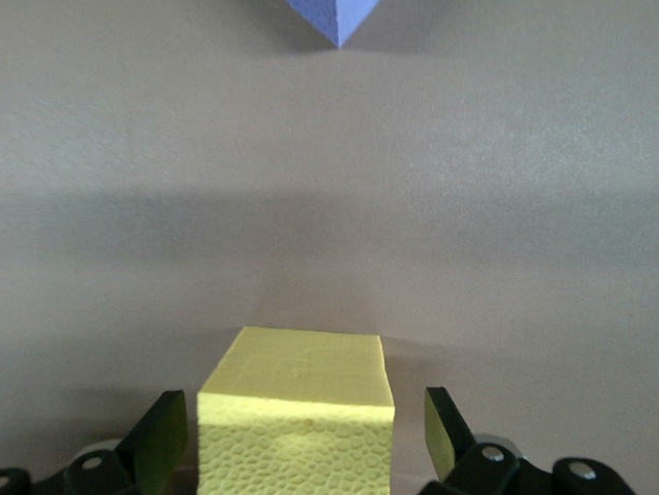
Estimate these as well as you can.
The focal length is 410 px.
what's the real distance point x=595, y=165 to point x=385, y=83
A rough figure will do. Tell me briefly.
=> Roughly 93 mm in a straight line.
how far past point x=339, y=401 is point x=145, y=82, depth-wise
A rough figure will do. Tell me briefly.
=> Around 44 mm, I think.
How far into the scene is point x=47, y=218, counting from the camera? A rough figure will do. Tell me briefly.
=> Close to 177 mm.
How far does the camera sit from point x=595, y=165? A rough figure will do. Tell me briefly.
=> Depth: 164 mm.
Estimate the camera's range to point x=161, y=128. A rough figure will do. Tell me briefly.
=> Somewhere near 169 mm.
I'd like the distance from the camera to point x=385, y=83. A rough figure will do. Tell me briefly.
=> It's about 163 mm away.
